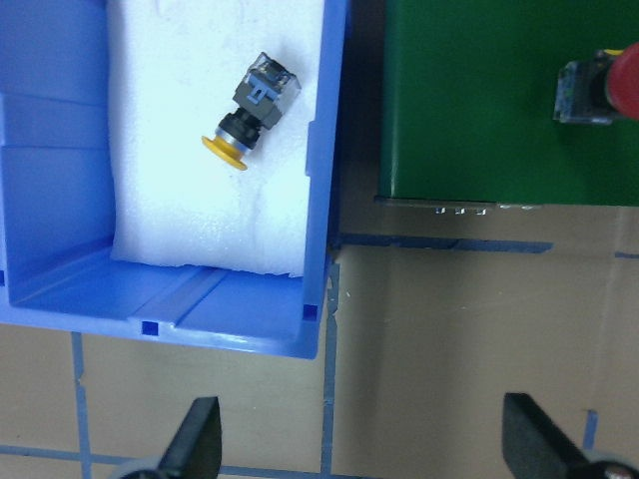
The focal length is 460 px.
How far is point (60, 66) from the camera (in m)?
0.301
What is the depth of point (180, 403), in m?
0.443
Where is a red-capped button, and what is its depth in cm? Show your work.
Pixel: (622, 84)
Opposite edges: (623, 52), (623, 114)
Size in the image = 114 - 52 = 62 px
Actual size ≈ 3.2 cm
Depth = focal length · actual size / size in the image = 460 · 3.2 / 62 = 23.7 cm
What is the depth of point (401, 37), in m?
0.303
